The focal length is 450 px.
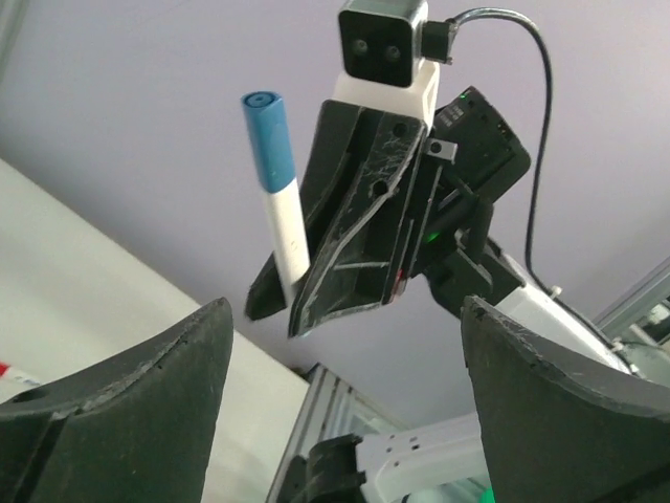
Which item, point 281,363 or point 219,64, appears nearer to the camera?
point 219,64

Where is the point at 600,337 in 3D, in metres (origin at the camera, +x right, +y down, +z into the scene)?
(0.251, 0.082, 0.413)

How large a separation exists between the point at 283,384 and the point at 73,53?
62.0 centimetres

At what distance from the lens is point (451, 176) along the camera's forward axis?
303 millimetres

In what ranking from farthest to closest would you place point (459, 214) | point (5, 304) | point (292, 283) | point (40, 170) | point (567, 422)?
1. point (40, 170)
2. point (5, 304)
3. point (459, 214)
4. point (292, 283)
5. point (567, 422)

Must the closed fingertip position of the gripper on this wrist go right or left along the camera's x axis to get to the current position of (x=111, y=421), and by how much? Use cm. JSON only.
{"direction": "left", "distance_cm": 4.1}

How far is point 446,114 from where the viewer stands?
0.979ft

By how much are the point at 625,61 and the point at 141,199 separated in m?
0.77

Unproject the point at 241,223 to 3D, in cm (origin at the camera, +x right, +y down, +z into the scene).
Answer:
(-15.8, -4.7, 77.1)

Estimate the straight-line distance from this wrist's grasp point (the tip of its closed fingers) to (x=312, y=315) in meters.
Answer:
0.04

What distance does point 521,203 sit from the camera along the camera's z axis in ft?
2.21

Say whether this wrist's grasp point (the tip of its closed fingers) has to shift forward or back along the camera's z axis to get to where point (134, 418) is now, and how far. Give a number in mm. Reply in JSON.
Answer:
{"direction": "back", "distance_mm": 67}

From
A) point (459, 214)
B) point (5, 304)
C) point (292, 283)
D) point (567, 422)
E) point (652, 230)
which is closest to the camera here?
point (567, 422)

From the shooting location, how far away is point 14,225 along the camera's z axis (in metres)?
0.66

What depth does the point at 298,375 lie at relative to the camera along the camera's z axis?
2.763ft

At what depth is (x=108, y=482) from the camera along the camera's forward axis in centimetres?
7.4

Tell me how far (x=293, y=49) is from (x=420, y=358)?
21.83 inches

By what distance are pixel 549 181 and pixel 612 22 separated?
21.8 cm

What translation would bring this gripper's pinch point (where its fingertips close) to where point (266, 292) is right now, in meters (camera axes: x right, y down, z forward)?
(-0.032, -0.001, 0.035)

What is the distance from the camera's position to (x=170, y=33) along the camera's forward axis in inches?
26.77

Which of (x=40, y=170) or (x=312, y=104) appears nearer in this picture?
(x=312, y=104)

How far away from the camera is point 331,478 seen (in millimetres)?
484

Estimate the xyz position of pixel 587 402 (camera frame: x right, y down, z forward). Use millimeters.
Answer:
(40, 24, 68)

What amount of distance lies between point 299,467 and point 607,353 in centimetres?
42.0

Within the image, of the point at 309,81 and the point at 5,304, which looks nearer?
the point at 5,304

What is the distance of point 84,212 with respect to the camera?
0.81m

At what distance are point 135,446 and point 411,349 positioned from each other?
2.478 feet
